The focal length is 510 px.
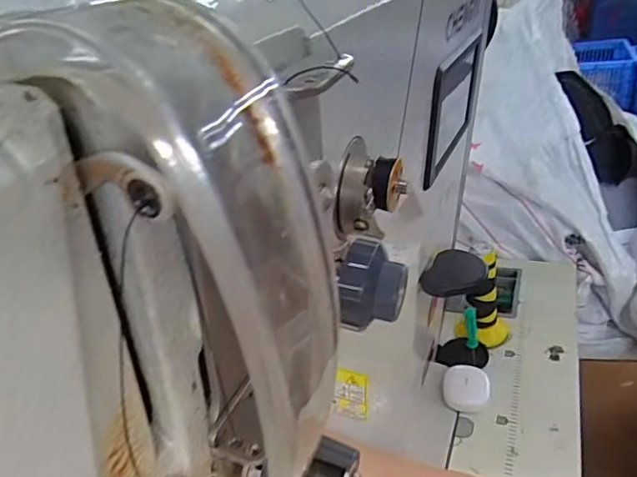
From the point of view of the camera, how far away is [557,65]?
79.4 centimetres

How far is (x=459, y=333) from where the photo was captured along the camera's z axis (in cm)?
61.9

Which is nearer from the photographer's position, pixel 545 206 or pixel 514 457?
pixel 514 457

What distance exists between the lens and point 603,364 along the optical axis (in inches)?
27.79

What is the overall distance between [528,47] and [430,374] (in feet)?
1.681

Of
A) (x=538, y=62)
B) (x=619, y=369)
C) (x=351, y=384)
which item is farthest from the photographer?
(x=538, y=62)

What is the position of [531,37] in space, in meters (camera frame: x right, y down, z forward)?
(0.313, -0.295, 0.750)

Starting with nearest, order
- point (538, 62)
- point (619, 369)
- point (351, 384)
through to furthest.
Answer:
point (351, 384) → point (619, 369) → point (538, 62)

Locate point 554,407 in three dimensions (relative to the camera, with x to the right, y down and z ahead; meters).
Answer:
(0.239, 0.171, 0.516)

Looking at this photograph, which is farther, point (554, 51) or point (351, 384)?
point (554, 51)

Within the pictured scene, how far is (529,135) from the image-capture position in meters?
0.731

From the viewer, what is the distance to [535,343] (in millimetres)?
596

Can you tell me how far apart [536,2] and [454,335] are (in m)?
0.589

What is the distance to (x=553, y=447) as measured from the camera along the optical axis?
0.479 m

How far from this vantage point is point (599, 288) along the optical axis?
0.749 metres

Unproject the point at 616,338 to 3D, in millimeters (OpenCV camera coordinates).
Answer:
(448, 151, 766)

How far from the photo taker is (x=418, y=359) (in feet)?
1.961

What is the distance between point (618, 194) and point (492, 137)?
20.0 cm

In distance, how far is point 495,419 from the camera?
515mm

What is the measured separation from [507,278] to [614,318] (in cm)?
19.8

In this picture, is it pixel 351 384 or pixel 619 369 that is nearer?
pixel 351 384

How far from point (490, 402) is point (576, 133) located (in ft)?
1.332

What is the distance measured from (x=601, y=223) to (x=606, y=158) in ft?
0.324
